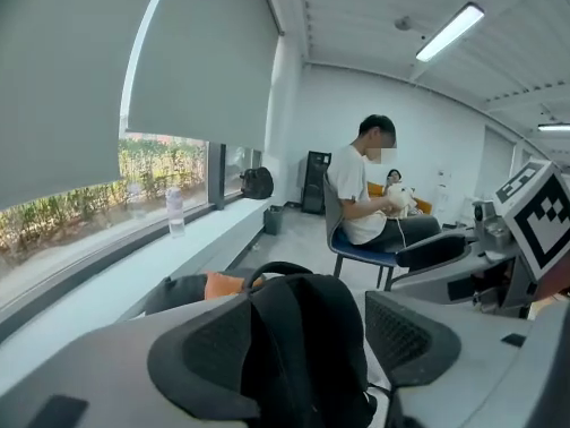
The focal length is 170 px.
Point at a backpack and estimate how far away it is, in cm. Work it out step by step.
Position in the image: (258, 187)
Opposite edges: (242, 182), (273, 182)
Apparent size = 273 - 242 = 31 px
True size ≈ 40.3 cm
Distance from the camera = focal length * true size / apparent size = 170 * 40.3 / 31 = 221.0 cm
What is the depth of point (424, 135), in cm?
316.7
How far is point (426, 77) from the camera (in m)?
2.69
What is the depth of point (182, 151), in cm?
107.8
